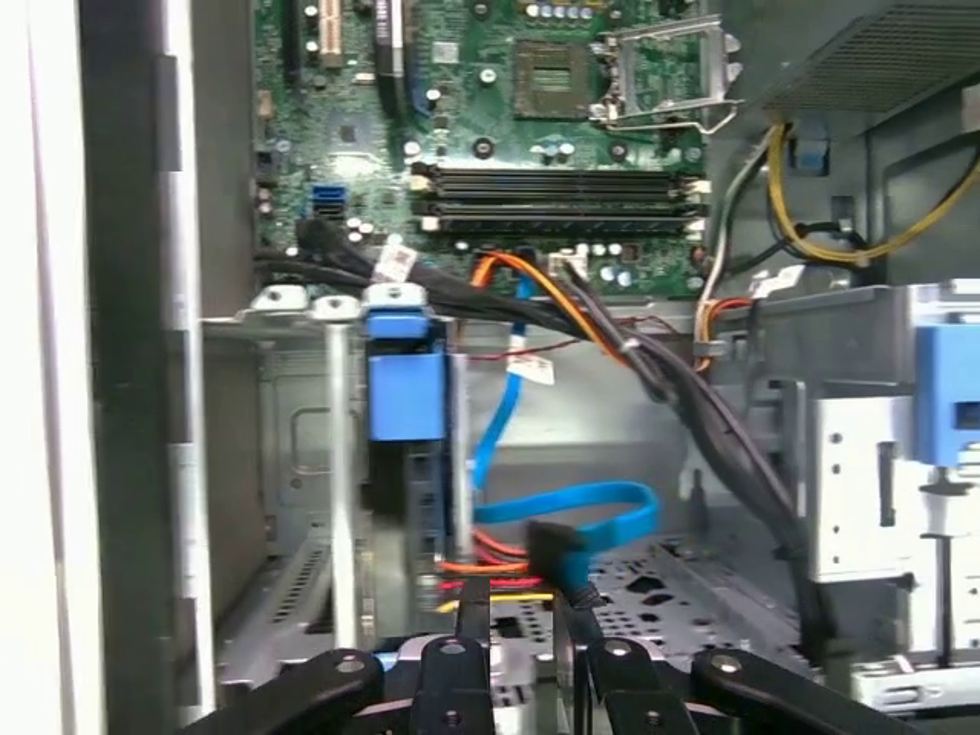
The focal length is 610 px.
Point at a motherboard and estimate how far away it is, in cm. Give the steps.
Location: (437, 126)
Edge pixels: (256, 149), (703, 149)
Size in pixels = 703 - 256 = 447 px
Physical size ≈ 24.4 cm
Depth = focal length × physical size / size in pixels = 610 × 24.4 / 447 = 33.3 cm
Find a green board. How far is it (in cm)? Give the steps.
Location: (325, 130)
Edge pixels: (256, 148), (702, 148)
Size in pixels = 702 - 256 = 446 px
Physical size ≈ 24.4 cm
Depth = focal length × physical size / size in pixels = 610 × 24.4 / 446 = 33.4 cm
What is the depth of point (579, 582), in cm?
13.9
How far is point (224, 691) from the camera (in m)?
0.183
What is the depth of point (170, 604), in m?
0.168
